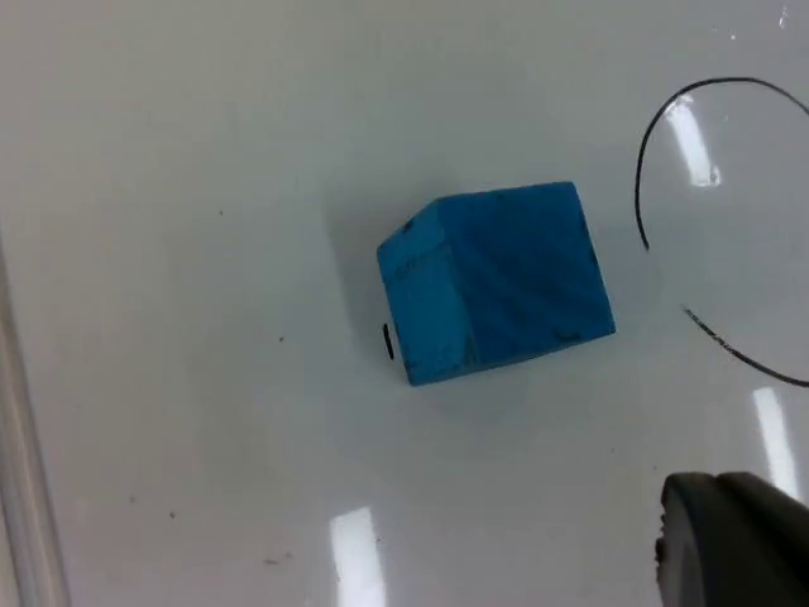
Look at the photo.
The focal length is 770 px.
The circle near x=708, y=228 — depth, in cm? approximately 33.0 centimetres
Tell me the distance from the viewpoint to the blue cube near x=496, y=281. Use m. approximately 0.223 metres
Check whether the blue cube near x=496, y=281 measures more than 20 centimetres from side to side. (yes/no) no
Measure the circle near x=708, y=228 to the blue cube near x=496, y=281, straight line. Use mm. approximately 150 millimetres
